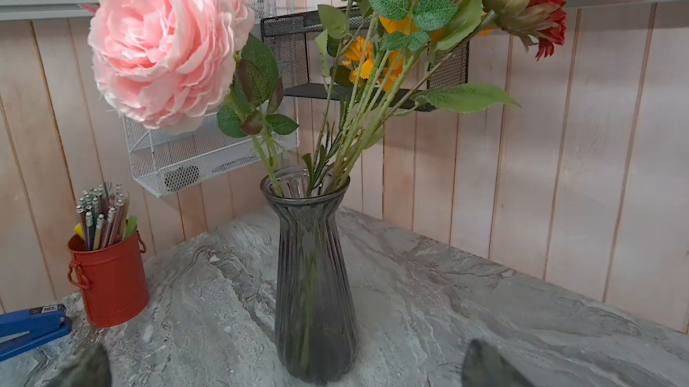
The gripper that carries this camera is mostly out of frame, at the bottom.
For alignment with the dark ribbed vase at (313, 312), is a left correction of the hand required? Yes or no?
No
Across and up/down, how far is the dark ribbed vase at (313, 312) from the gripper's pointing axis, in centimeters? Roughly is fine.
right: 2, down: 24
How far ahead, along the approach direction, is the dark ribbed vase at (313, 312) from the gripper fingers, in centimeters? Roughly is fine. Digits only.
23
